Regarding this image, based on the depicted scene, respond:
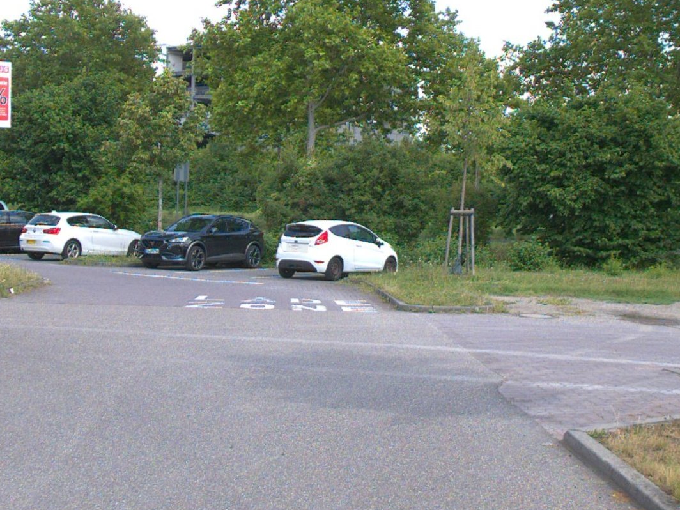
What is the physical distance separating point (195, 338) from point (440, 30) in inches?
1455

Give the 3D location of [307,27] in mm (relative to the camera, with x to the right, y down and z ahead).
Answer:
(-1362, -8989, 42488)

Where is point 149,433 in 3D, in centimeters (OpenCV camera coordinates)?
(-129, 115, 703)

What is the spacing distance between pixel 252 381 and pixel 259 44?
3784cm

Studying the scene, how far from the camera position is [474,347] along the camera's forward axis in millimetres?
11617

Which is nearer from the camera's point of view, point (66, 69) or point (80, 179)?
point (80, 179)

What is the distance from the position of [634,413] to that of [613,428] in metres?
0.90

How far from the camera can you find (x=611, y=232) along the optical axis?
31.0 metres

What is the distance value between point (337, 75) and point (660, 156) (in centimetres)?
2030

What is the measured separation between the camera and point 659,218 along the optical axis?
102 feet

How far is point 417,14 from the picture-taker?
146 feet

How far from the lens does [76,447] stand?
663 cm

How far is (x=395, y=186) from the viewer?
3537 centimetres

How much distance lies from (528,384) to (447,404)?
1.29 metres

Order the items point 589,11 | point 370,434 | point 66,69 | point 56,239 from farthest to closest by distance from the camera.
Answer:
point 66,69 → point 589,11 → point 56,239 → point 370,434

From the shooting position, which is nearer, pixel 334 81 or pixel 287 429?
pixel 287 429

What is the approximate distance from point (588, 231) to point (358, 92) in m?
16.0

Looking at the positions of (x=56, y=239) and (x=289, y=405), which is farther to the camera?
(x=56, y=239)

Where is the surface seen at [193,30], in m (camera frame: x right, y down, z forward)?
(-6.54, -9.57, 45.61)

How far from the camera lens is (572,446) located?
6.75 meters

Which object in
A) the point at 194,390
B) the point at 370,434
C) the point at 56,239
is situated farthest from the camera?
the point at 56,239

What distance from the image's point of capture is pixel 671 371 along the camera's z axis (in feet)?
33.0

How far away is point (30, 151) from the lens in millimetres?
42590
